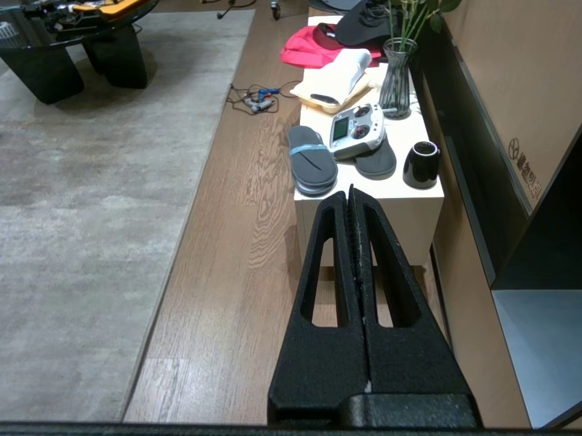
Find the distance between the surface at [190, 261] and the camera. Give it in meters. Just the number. 1.391
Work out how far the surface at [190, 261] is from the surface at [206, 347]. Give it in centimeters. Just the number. 33.3
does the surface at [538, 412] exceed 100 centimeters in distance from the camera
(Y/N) N.
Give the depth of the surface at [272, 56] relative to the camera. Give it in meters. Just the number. 2.346
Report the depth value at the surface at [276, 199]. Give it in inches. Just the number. 61.4
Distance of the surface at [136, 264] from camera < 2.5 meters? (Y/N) Y.
